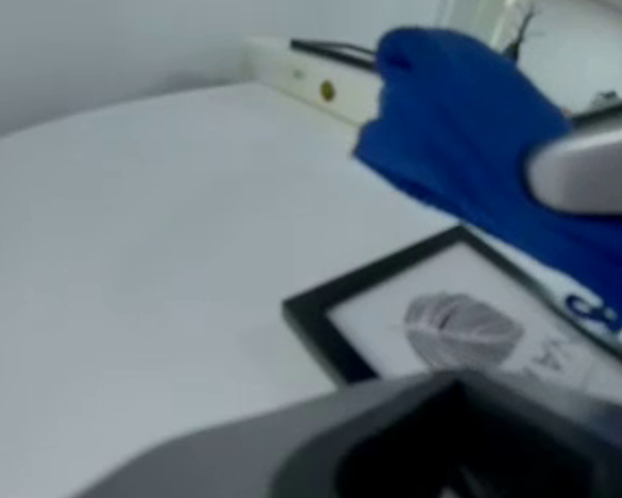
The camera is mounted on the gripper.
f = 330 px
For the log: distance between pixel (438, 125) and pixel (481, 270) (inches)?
The estimated distance from pixel (481, 270) to pixel (438, 125) is 5.9 in.
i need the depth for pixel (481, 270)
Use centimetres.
The range from the camera to pixel (481, 270) is 20.5 cm.
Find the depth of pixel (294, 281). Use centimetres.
Along the camera's viewing axis, pixel (294, 281) is 20.5 cm out.
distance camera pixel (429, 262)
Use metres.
From where the picture was taken, pixel (429, 262) is about 0.209 m away.
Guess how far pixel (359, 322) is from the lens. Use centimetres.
The depth of pixel (359, 322) is 17.3 cm.
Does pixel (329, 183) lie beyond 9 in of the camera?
yes
